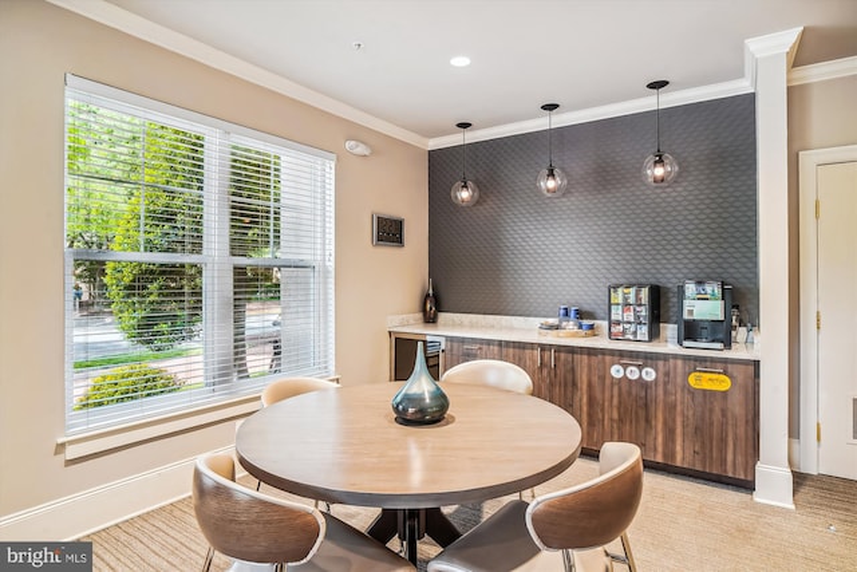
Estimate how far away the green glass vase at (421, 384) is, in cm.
182.9
